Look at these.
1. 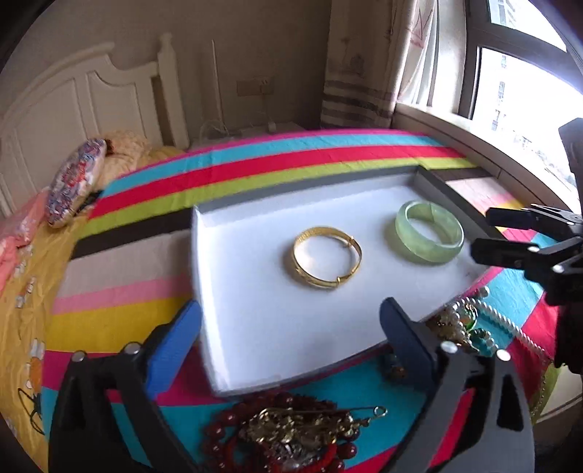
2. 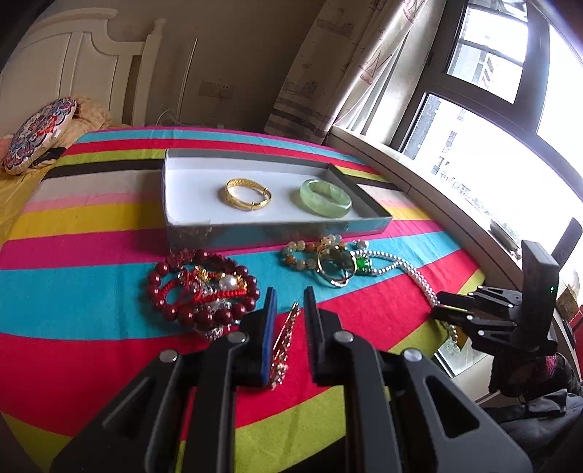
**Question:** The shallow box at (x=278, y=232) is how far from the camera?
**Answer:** 8.3 inches

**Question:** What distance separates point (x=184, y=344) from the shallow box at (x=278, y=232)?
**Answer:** 5.1 inches

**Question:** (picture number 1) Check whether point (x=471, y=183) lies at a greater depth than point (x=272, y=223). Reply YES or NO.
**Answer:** YES

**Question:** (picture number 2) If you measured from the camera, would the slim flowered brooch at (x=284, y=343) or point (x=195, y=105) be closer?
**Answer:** the slim flowered brooch at (x=284, y=343)

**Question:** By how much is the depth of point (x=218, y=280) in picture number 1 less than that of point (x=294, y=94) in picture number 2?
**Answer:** 26.3 inches

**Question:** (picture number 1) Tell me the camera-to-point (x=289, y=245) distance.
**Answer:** 7.9 inches

